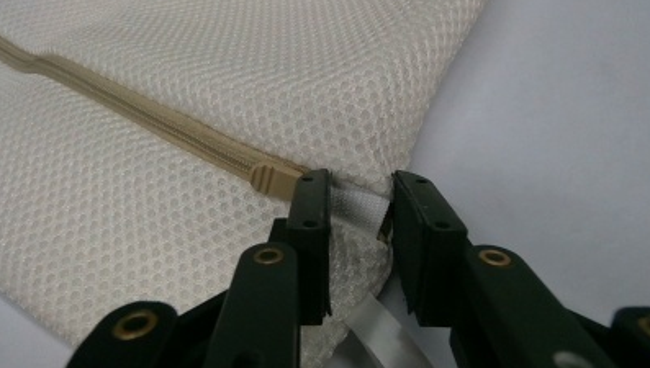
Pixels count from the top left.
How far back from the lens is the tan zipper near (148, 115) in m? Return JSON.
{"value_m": 0.133}
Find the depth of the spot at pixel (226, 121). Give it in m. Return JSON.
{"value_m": 0.118}
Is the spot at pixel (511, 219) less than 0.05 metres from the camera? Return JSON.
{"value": false}
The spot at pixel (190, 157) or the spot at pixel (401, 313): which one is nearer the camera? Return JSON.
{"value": "spot at pixel (401, 313)"}
